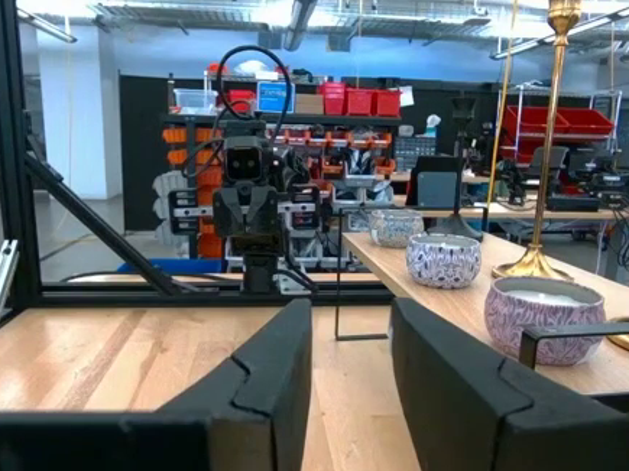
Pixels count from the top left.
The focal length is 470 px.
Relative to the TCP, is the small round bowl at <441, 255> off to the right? Yes.
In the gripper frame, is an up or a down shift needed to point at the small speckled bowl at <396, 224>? down
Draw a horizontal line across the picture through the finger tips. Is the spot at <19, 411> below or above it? Below.
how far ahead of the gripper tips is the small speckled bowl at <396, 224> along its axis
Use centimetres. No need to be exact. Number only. 39
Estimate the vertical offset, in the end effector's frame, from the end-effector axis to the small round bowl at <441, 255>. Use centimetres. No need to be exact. down 9
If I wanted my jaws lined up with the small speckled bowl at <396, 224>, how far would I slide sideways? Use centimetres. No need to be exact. right 9
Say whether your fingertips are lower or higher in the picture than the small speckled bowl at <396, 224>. Lower.
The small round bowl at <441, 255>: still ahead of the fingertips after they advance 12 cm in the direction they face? Yes.
